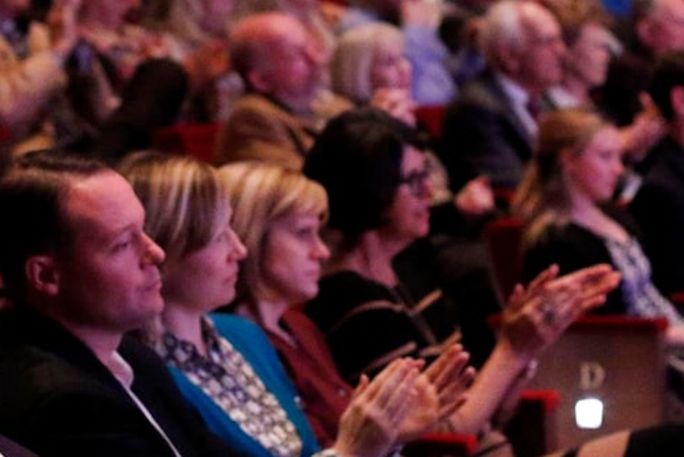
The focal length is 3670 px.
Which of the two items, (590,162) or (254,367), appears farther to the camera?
(590,162)

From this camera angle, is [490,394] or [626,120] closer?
[490,394]

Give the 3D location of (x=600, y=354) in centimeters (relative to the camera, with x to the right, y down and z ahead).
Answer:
(44, 21, 628)

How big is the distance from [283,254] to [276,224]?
0.15 feet

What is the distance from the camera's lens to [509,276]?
23.0 ft

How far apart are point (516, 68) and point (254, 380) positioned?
4201mm

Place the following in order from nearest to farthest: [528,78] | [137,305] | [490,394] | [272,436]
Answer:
[137,305], [272,436], [490,394], [528,78]

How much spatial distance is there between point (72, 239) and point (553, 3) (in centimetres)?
609

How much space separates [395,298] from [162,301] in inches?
64.5

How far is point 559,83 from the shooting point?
370 inches

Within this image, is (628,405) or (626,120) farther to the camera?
(626,120)

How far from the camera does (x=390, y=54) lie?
8.33 metres

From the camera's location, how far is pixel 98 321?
12.9 feet

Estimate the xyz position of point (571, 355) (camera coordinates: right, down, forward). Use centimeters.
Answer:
(40, 22, 633)

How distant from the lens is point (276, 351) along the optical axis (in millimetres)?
5127

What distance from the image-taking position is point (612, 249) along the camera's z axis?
6.68 metres

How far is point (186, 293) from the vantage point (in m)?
4.52

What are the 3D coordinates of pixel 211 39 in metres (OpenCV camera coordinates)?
(-0.33, -0.48, 9.31)

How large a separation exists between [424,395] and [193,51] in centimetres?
432

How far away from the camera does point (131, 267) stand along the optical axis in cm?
394

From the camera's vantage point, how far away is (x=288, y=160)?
23.3ft

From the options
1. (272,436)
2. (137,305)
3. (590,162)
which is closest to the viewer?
(137,305)

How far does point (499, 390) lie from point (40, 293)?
5.52 feet
